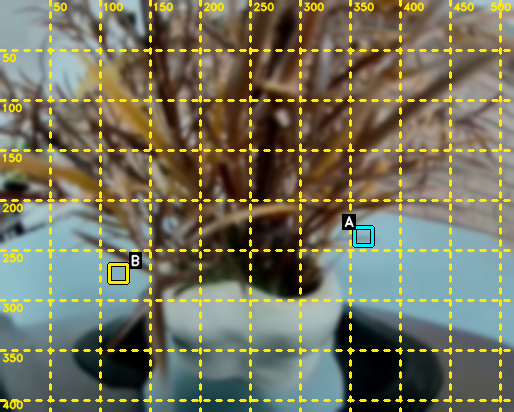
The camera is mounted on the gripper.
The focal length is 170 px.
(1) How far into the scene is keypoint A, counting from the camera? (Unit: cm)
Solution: 28.5
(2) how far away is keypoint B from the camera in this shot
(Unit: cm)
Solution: 16.1
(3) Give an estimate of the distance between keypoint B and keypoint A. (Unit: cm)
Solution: 37.8
